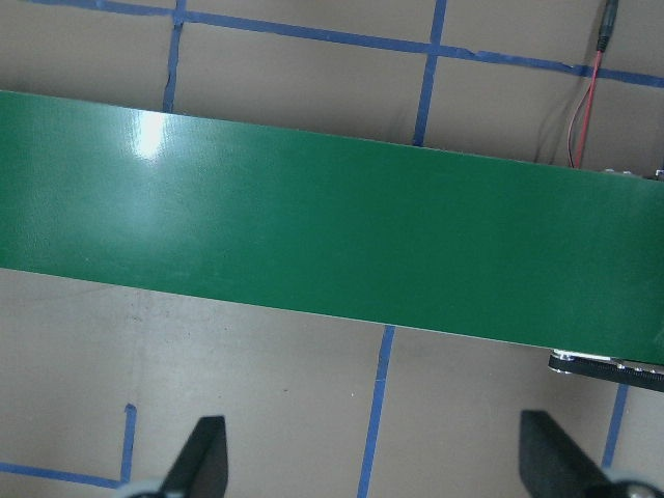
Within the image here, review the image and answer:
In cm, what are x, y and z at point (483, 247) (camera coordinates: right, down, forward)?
(12.2, -0.1, 39.5)

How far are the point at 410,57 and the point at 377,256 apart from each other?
0.196m

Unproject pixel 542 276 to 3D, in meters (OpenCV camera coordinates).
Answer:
(0.170, 0.022, 0.396)

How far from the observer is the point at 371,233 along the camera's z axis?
0.397m

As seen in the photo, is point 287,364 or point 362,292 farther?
point 287,364

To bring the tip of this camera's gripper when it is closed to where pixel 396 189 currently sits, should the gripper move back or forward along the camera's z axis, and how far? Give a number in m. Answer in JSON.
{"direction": "forward", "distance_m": 0.232}

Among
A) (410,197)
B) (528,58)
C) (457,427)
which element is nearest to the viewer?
(410,197)

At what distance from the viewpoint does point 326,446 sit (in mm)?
493

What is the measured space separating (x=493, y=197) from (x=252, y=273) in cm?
20.7

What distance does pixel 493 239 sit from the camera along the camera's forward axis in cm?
39.4

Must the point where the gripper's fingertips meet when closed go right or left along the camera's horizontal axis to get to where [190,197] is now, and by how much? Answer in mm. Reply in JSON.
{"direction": "left", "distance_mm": 131}

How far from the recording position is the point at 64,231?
408 mm

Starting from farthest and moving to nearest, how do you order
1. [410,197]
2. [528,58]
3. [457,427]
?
[457,427] → [528,58] → [410,197]

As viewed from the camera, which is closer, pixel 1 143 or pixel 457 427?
pixel 1 143

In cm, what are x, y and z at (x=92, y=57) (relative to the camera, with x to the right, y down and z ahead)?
(-23.2, -18.4, 46.1)

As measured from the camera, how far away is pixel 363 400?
1.597 ft

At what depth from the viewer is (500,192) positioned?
389 mm

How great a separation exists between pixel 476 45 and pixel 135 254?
14.18 inches

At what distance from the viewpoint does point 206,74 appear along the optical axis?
45.9 centimetres

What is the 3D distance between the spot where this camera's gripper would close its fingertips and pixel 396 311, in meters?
0.246

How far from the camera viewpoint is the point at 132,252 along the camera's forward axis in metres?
0.407

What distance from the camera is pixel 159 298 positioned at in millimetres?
483

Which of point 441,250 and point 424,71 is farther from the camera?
point 424,71

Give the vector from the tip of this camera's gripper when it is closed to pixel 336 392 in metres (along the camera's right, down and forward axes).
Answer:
(-0.009, 0.087, 0.327)

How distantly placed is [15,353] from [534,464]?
1.734ft

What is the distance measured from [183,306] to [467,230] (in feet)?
0.933

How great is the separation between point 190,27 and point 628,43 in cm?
40.9
